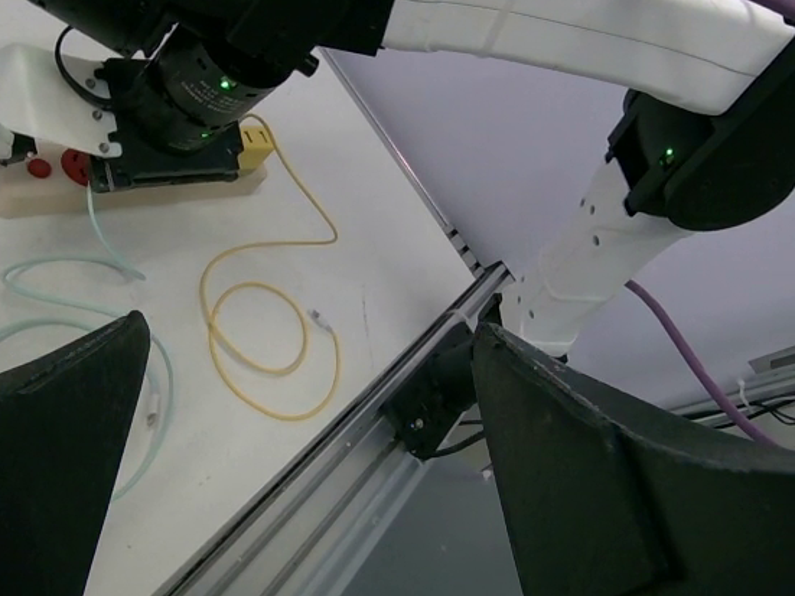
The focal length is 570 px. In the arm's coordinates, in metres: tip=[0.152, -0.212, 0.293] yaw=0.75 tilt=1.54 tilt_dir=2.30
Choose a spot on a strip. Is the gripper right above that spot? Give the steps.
Strip: at (23, 196)
Spot straight below the gripper: (18, 523)
Offset right in the image ≈ -0.069 m
Offset up in the image ≈ 0.197 m
Image right, in the arm's axes = (cos(yaw), sin(yaw)) = (cos(0.75), sin(0.75)) = (0.732, 0.682)
Image up, in the arm's axes = (-sin(yaw), cos(yaw)) = (-0.682, 0.732)
Move = offset right × image right + offset up × image up = -0.069 × (0.732, 0.682) + 0.197 × (-0.682, 0.732) = (-0.185, 0.097) m
Goal = tip + move = (0.152, -0.212) + (-0.185, 0.097) = (-0.033, -0.115) m
Distance to move = √((-0.185)² + 0.097²) = 0.209 m
Lined up (within 0.02 m)? 0.209 ≥ 0.02, so no
